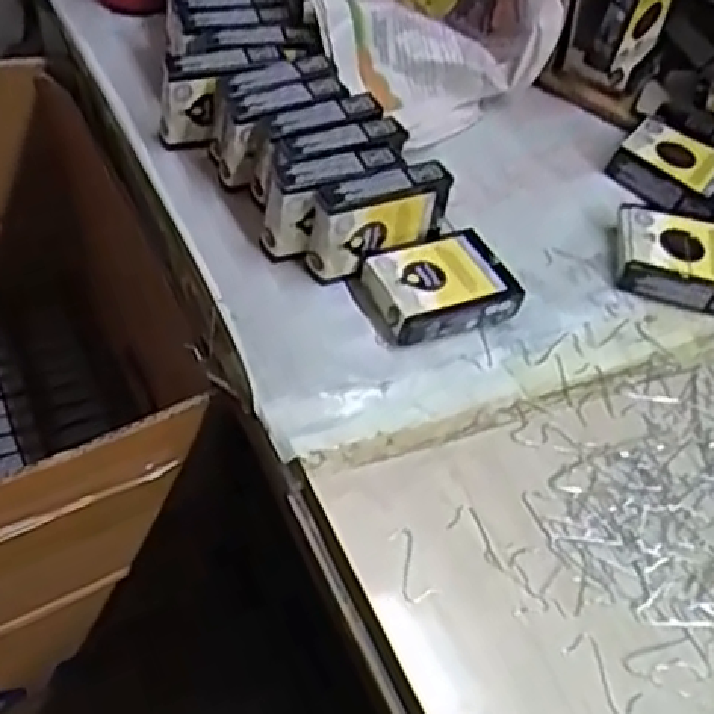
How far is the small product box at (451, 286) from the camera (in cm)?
51.3
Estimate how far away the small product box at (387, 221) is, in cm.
51.5
